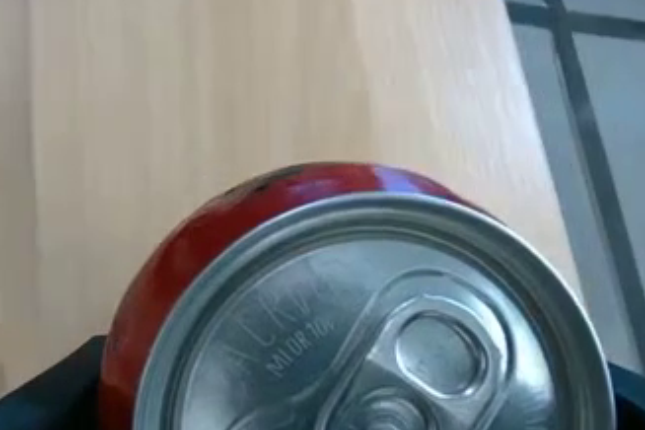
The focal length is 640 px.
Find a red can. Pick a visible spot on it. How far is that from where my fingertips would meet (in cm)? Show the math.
Where the fingertips would meet: pixel (347, 368), depth ≈ 10.9 cm
Red can: pixel (336, 395), depth ≈ 7.5 cm
Forward = object depth - fingertip depth = 7.5 - 10.9 = -3.4 cm
Right of the fingertips ≈ -0.5 cm
Down from the fingertips ≈ -0.3 cm
Distance = sqrt(forward^2 + right^2 + down^2) = sqrt((-3.4)^2 + (-0.5)^2 + (-0.3)^2) = 3.4 cm
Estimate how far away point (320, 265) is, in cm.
7.5
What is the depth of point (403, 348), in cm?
7.7
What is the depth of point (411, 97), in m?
0.250
